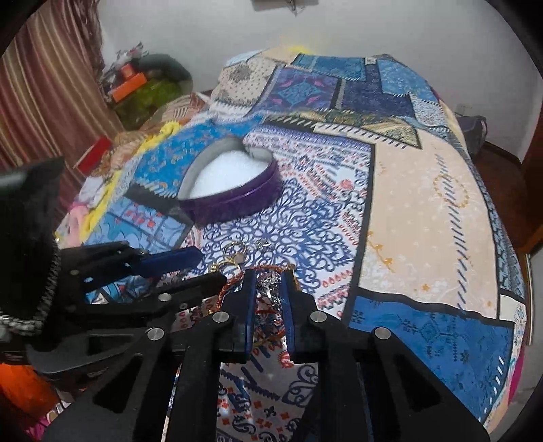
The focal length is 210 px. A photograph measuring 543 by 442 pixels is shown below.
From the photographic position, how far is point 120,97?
3.467ft

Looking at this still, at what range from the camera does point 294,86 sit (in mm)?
479

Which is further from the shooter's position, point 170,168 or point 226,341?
point 170,168

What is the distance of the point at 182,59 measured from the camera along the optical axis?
3.992ft

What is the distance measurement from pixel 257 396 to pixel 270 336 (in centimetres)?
4.1

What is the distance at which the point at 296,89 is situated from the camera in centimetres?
47.2

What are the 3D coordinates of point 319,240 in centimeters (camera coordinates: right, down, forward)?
(4.3, 1.3, 16.1)

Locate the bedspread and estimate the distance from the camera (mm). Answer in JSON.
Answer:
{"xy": [424, 204], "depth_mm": 167}

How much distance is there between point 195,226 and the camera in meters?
0.212

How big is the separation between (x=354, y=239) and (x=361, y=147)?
0.136 m

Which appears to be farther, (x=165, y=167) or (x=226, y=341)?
(x=165, y=167)

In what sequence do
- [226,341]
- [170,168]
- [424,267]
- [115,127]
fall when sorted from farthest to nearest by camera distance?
[115,127]
[170,168]
[424,267]
[226,341]

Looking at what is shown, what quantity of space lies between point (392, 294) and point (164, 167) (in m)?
0.312

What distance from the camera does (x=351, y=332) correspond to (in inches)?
2.69

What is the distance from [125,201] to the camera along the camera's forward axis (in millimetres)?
231

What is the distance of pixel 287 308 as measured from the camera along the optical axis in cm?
8.5

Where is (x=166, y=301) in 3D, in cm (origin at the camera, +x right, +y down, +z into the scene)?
(-5.5, 4.2, 10.2)

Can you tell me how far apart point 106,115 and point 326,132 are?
1935 millimetres
